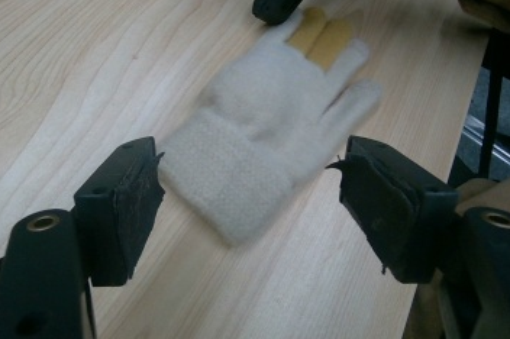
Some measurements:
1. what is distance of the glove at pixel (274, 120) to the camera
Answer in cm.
The glove at pixel (274, 120) sits about 19.4 cm away.
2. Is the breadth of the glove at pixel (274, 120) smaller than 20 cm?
yes
